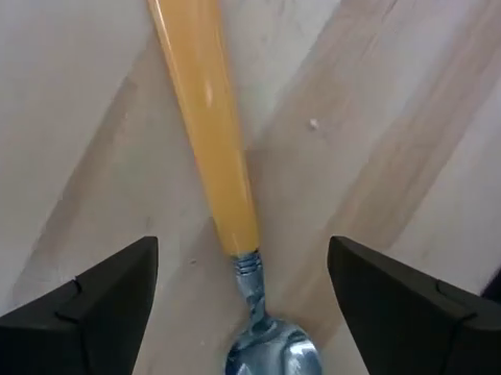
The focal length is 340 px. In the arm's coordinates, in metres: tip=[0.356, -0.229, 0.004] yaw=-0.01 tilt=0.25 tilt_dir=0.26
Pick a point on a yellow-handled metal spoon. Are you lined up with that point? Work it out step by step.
Yellow-handled metal spoon: pixel (211, 168)
Where the gripper would land: (241, 241)
Gap right in the picture ≈ -0.009 m
Gap up in the picture ≈ 0.026 m
Picture right, in the arm's axes = (cos(yaw), sin(yaw)) = (cos(-0.01), sin(-0.01)) = (1.000, -0.010)
Picture up, in the arm's axes = (-sin(yaw), cos(yaw)) = (0.010, 1.000)
Move = gap right * picture right + gap up * picture up = -0.009 * (1.000, -0.010) + 0.026 * (0.010, 1.000) = (-0.009, 0.026) m
Goal = tip + move = (0.356, -0.229) + (-0.009, 0.026) = (0.347, -0.203) m
Distance to move = sqrt((-0.009)^2 + 0.026^2) = 0.028 m
Lined up (within 0.02 m)? 0.028 >= 0.02, so no
